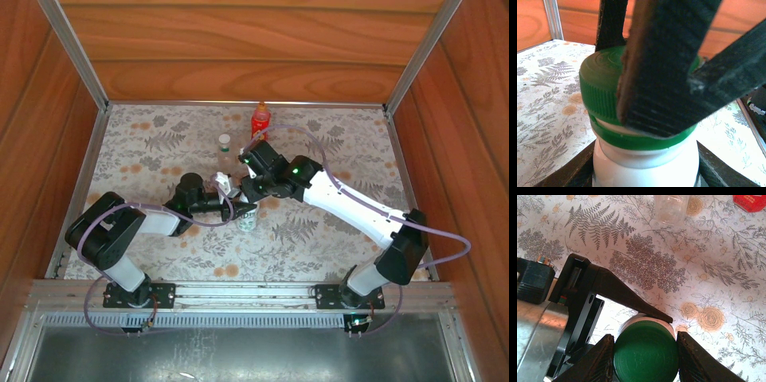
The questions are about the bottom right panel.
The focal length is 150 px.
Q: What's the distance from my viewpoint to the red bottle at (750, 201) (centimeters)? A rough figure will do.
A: 26 cm
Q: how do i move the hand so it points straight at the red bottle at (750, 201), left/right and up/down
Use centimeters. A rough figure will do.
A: right 18 cm, then up 9 cm
